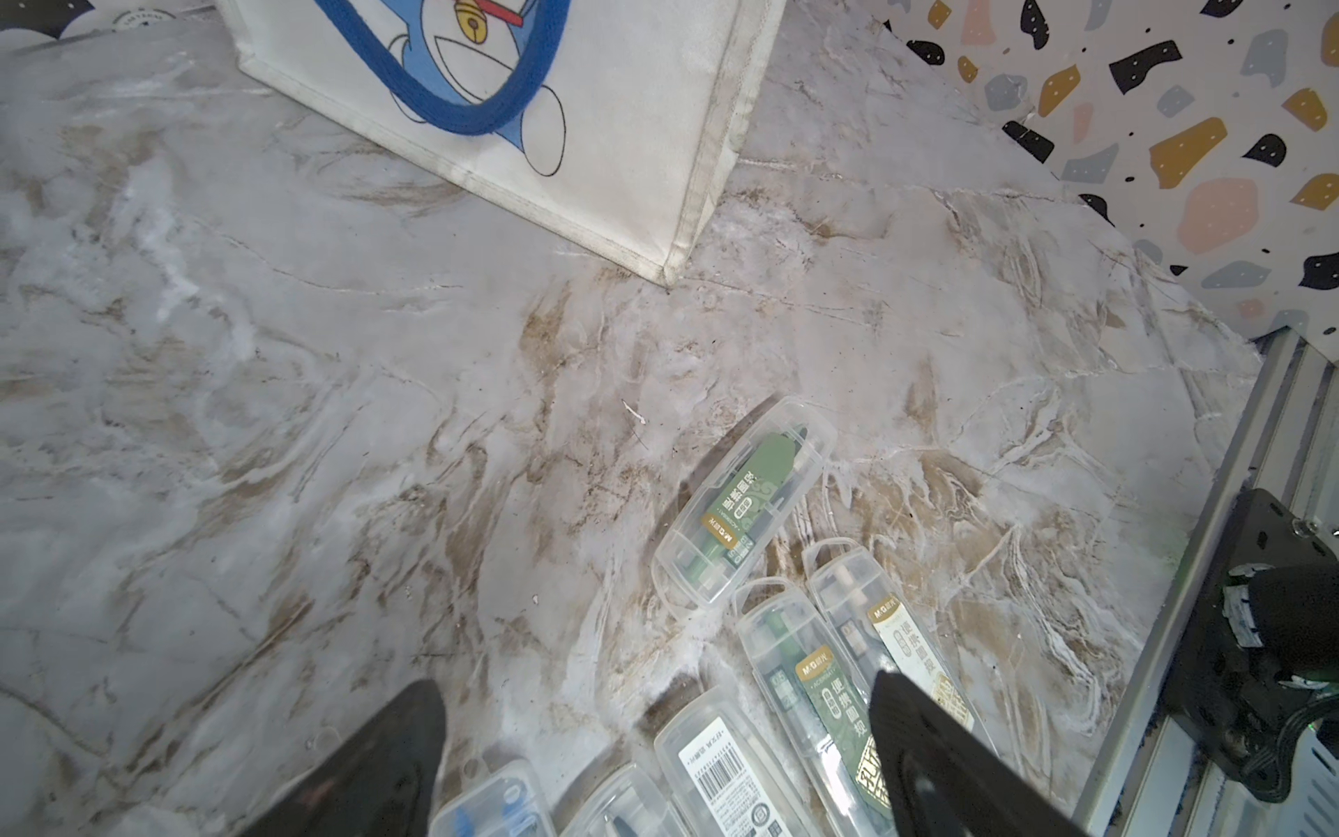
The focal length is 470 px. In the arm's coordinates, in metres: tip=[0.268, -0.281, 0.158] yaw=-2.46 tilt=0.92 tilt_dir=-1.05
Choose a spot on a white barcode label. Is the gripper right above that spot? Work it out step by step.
White barcode label: at (718, 768)
Spot straight below the gripper: (599, 683)
Gap right in the image ≈ 0.054 m
Gap up in the image ≈ -0.032 m
Image right, in the arm's axes = (cos(yaw), sin(yaw)) = (cos(-2.46), sin(-2.46)) = (-0.777, -0.630)
Image up, in the arm's axes = (-sin(yaw), cos(yaw)) = (0.630, -0.777)
Move = gap right × image right + gap up × image up = 0.054 × (-0.777, -0.630) + (-0.032) × (0.630, -0.777) = (-0.062, -0.009) m
Target = tip + move = (0.268, -0.281) + (-0.062, -0.009) = (0.206, -0.290) m
Length of the move = √((-0.062)² + (-0.009)²) = 0.063 m
Lined up (within 0.02 m)? 0.063 ≥ 0.02, so no
